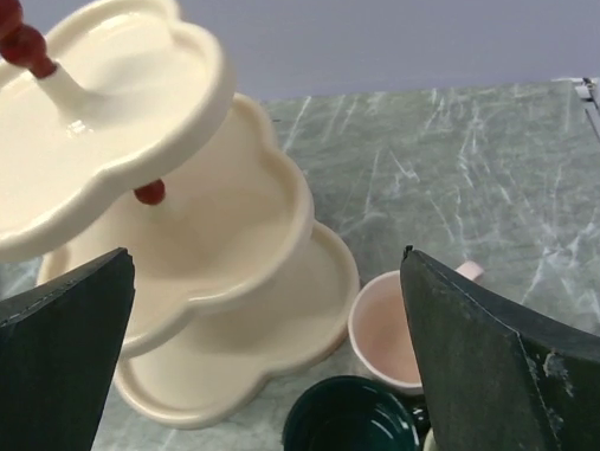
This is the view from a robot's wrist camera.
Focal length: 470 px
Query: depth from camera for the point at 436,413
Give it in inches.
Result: 4.7 in
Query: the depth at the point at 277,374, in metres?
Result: 0.415 m
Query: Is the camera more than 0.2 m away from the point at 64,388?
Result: Nope
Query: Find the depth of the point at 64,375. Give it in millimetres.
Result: 103 mm
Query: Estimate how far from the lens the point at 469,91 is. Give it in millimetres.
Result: 586 mm
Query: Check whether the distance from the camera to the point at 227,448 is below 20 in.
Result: Yep
